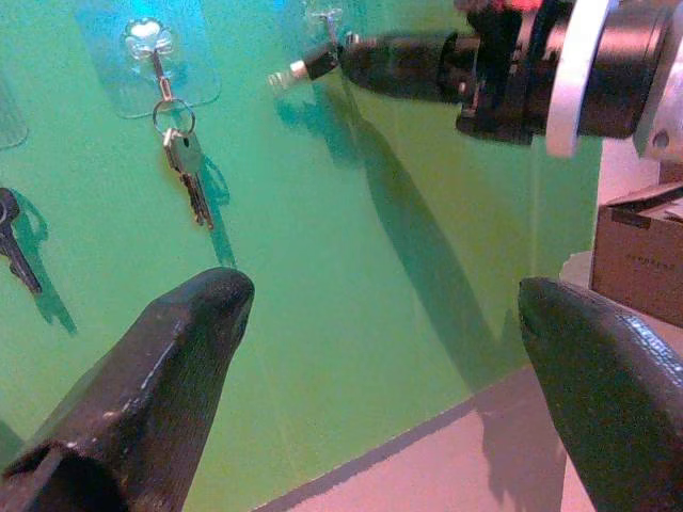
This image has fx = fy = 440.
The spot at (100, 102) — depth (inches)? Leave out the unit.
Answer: 7.7
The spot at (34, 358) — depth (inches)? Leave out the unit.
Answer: 8.7
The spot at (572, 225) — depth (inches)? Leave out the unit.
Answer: 14.3
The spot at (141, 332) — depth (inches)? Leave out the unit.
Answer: 2.7
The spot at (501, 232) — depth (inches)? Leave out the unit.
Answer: 12.9
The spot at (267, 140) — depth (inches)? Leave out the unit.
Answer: 9.2
